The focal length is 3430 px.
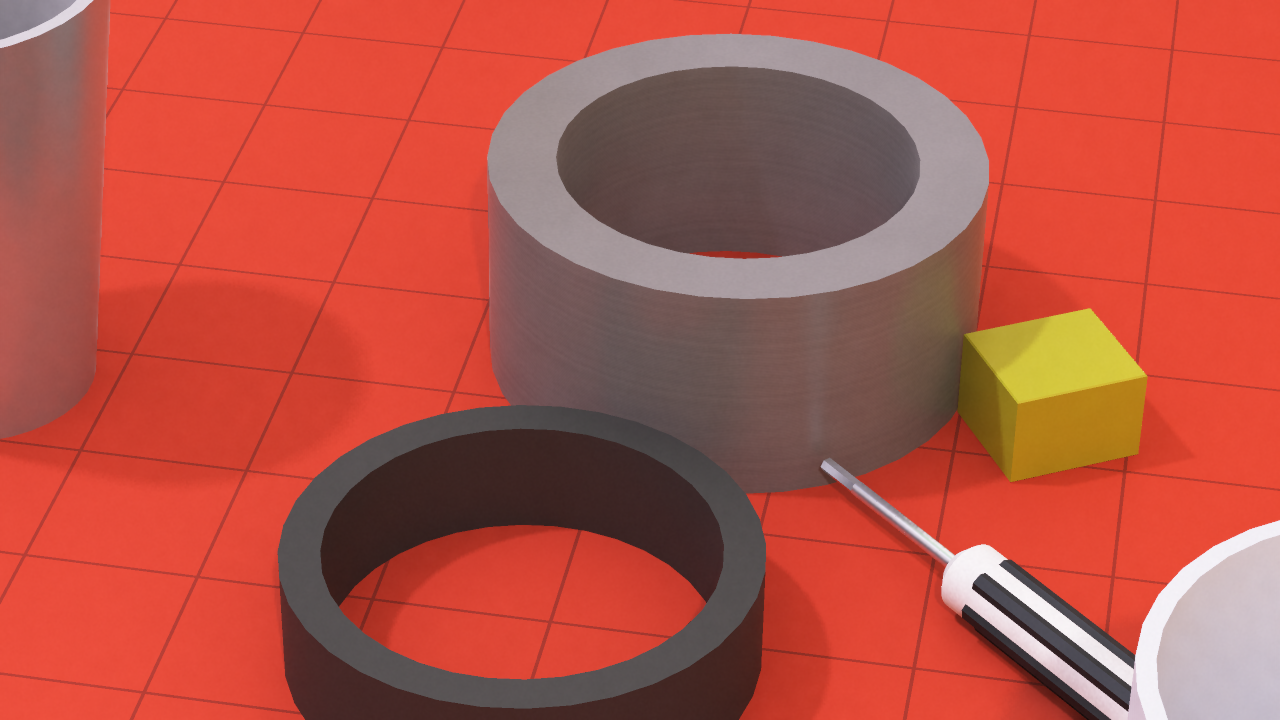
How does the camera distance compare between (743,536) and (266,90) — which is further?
(266,90)

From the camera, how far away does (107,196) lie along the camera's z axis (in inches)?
31.07

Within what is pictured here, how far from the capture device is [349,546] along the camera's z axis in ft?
2.19

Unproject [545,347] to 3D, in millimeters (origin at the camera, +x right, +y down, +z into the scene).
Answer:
(-19, -3, 701)

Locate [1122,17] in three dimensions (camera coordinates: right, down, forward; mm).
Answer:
(122, -86, 864)

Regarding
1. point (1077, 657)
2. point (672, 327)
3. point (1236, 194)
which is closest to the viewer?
point (1077, 657)

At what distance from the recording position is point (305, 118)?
2.686ft

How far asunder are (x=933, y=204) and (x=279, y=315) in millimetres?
149

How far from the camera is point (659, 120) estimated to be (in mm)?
750

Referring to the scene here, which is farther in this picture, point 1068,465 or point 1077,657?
point 1068,465

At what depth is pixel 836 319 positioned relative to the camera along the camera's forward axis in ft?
2.23

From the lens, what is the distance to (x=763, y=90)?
2.458 ft

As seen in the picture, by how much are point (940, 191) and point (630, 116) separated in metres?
0.08

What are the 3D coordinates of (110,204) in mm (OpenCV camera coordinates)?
(-121, -36, 787)

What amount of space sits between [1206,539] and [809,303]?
0.10 meters

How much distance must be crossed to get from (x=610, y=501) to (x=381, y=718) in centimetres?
8.4

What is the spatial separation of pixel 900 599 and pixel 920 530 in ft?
0.05

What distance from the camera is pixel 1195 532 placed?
69.2 centimetres

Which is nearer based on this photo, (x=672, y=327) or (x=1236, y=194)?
(x=672, y=327)

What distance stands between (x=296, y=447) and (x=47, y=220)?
0.07 metres

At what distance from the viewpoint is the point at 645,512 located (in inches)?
26.72

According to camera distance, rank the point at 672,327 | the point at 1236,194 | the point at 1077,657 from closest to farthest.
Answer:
the point at 1077,657
the point at 672,327
the point at 1236,194

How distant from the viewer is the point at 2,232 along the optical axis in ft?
2.23
